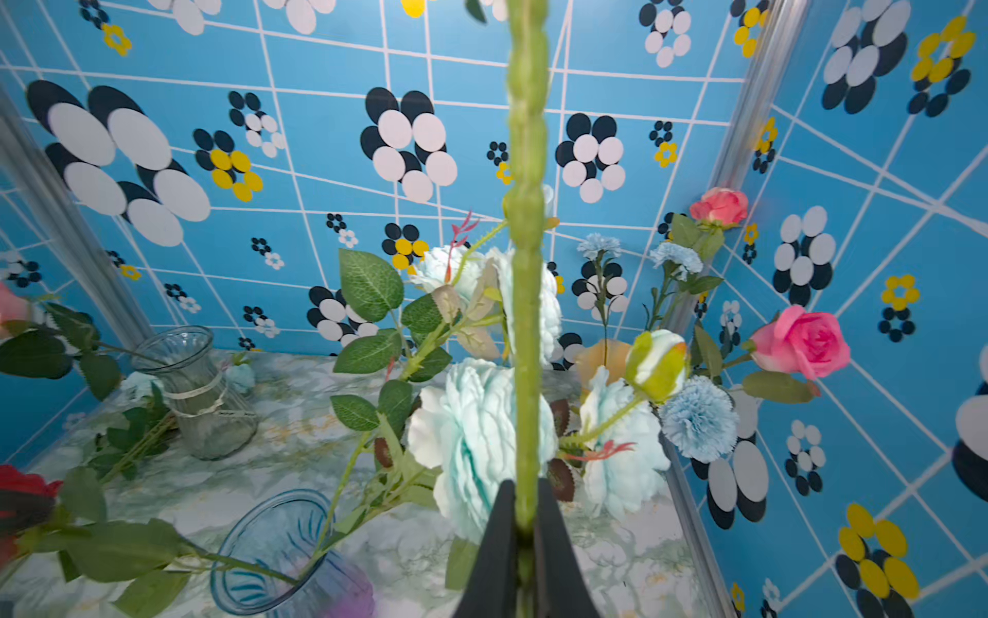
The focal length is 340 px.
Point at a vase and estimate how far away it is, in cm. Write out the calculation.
Position in the image: (214, 415)
Endpoints: (162, 331), (229, 454)
Apparent size = sqrt((229 - 162)**2 + (454 - 331)**2) = 140 px
Actual size ~ 22.6 cm
Depth = focal length * actual size / apparent size = 340 * 22.6 / 140 = 54.9 cm
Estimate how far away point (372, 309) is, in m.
0.230
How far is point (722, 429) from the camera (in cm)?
32.9
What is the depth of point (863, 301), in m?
0.374
